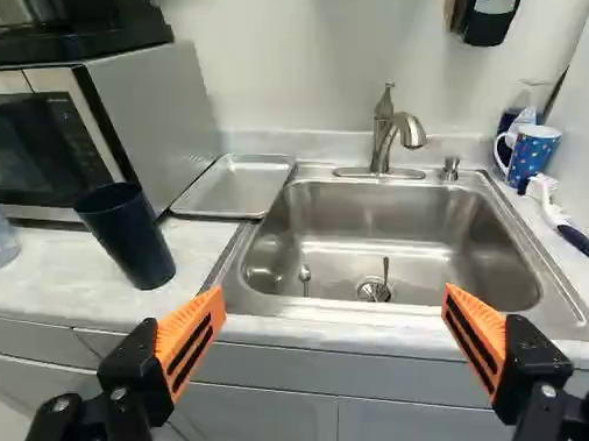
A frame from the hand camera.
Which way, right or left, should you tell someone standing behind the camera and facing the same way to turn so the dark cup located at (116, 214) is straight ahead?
left
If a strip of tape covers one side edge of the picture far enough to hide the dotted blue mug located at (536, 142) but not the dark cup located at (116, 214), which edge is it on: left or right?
right
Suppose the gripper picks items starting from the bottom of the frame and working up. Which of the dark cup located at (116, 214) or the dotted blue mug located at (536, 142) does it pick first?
the dark cup
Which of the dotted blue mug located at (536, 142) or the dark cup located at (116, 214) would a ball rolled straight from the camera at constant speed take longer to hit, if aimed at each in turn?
the dotted blue mug
